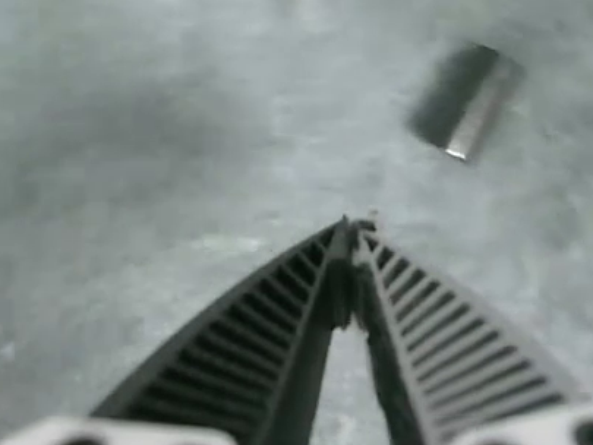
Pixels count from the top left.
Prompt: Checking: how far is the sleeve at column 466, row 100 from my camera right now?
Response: ~0.206 meters

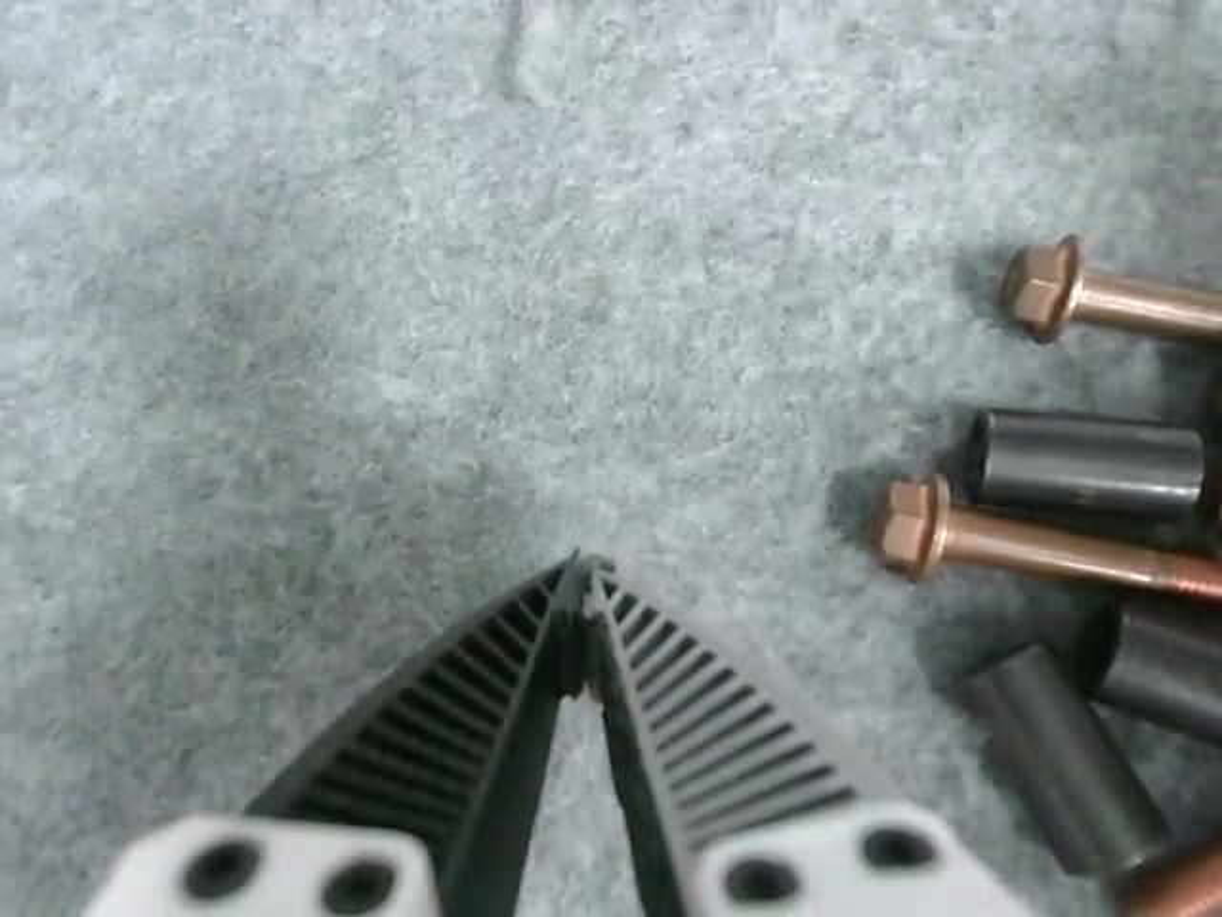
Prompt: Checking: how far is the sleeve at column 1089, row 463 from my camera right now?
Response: ~0.150 meters

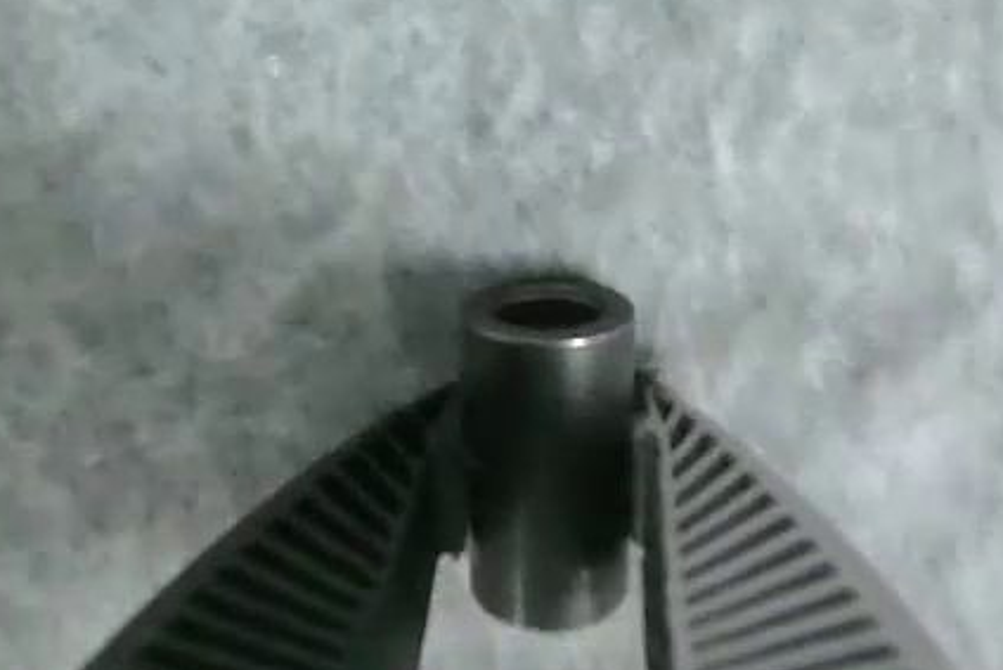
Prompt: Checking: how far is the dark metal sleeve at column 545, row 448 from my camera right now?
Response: ~0.106 meters

